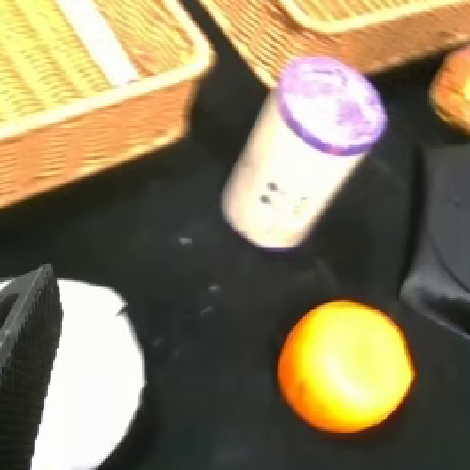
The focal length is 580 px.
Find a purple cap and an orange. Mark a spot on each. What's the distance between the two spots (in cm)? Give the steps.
Purple cap: at (332, 110), depth ≈ 30.3 cm
Orange: at (344, 359), depth ≈ 31.2 cm
Offset in the image plane ≈ 13.2 cm
Depth offset = 31.2 - 30.3 = 0.9 cm
Total distance = √(offset in the image plane² + depth offset²) = √(13.2² + 0.9²) = 13.2 cm
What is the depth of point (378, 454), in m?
0.343
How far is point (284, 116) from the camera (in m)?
0.300
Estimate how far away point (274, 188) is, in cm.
33.7
